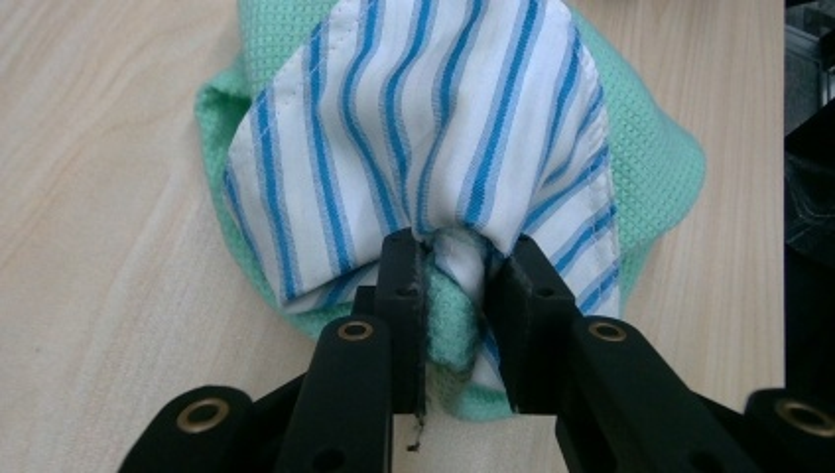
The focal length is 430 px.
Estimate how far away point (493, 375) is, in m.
0.095
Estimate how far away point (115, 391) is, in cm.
12.0
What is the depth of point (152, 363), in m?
0.123
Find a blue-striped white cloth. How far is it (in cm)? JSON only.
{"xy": [424, 123], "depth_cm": 9.2}
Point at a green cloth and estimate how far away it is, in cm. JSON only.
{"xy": [656, 152], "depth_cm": 11.8}
